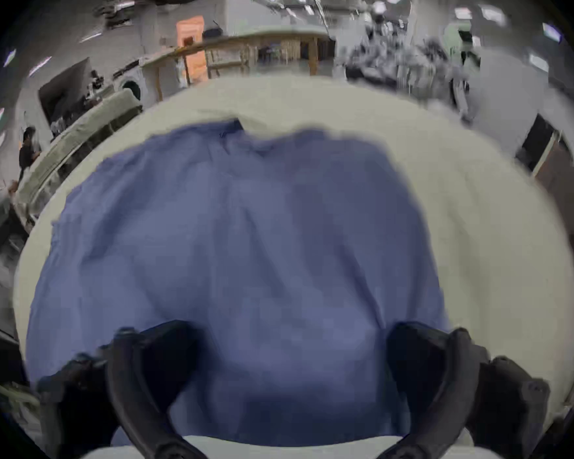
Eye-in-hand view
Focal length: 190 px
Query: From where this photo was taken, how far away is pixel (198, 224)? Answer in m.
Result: 0.18 m.
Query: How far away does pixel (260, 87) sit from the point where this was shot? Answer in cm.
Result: 45 cm.
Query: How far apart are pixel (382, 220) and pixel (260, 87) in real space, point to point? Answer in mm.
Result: 529 mm.
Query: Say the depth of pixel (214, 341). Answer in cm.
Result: 12 cm.
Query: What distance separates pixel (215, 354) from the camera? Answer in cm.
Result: 11 cm.
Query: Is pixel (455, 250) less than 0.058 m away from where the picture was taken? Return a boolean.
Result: False
